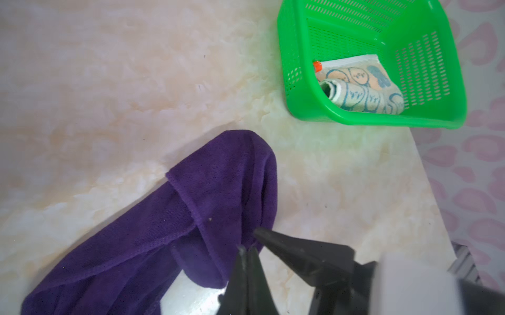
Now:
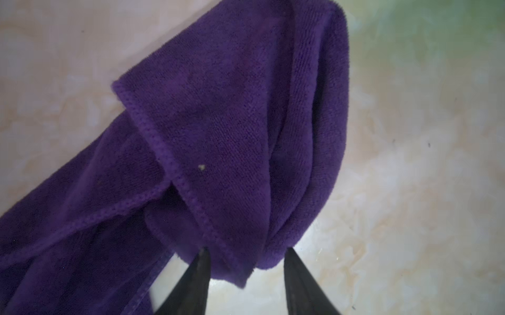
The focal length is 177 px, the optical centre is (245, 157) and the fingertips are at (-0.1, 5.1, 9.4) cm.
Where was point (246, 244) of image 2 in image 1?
[229, 260]
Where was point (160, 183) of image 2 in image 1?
[188, 227]
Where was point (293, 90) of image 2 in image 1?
[253, 185]
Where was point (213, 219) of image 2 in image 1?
[215, 246]
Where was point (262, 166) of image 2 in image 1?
[238, 219]
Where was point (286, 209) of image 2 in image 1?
[248, 241]
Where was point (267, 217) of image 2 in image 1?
[239, 244]
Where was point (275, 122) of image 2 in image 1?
[244, 197]
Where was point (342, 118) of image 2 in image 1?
[275, 197]
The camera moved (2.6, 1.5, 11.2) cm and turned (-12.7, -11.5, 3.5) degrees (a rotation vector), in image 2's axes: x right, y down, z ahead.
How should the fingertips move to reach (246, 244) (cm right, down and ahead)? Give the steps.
In image 1: (229, 260)
Lens distortion: small, but non-square pixels can throw off triangulation
Estimated depth ≈ 9.2 cm
Right of the camera ≈ 0.0 cm
Down from the camera ≈ 4.3 cm
From the fingertips = (right, down, depth) - fingertips = (0.0, 4.3, 9.2) - (-0.1, 5.1, 9.4) = (0.1, -0.8, -0.2) cm
If I closed now, would that point be between the fingertips? yes
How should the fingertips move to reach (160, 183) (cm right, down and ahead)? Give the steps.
In image 1: (188, 227)
Lens distortion: small
Corrected for the turn = (188, 227) rotated by (12.7, 11.5, -3.5) degrees = (230, 185)
Shift in x = 230 - 160 = 70 px
Pixels from centre = 230 - 245 = -15 px
Depth = (focal length · move right - pixels from centre · move ahead) / shift = (177 · 2.6 - (-15) · 11.2) / 70 = (460.2 - (-168)) / 70 = 628.2 / 70 = 9.0 cm
Right of the camera = (x - centre x) · depth / focal length = (160 - 245) · 9.0 / 177 = -4.3 cm
Down from the camera = (y - centre y) · depth / focal length = (183 - 157) · 9.0 / 177 = 1.3 cm
From the fingertips = (right, down, depth) - fingertips = (-4.3, 1.3, 9.0) - (-0.1, 5.1, 9.4) = (-4.2, -3.8, -0.4) cm
If I closed now, would that point be between the fingertips? no
